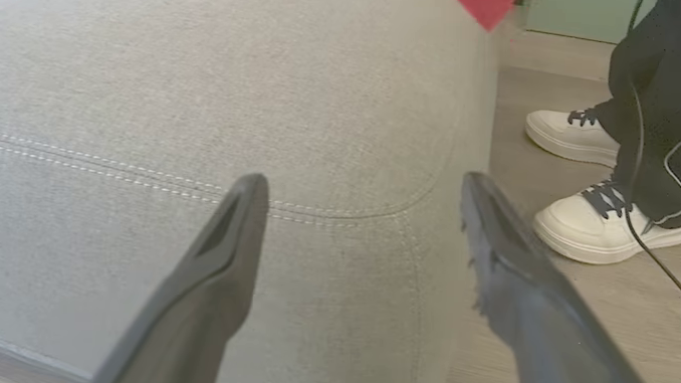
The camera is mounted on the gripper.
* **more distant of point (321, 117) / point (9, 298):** Point (9, 298).
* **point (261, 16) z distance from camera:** 42.9 cm.
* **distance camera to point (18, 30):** 40.7 cm.
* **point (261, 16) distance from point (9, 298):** 29.9 cm.
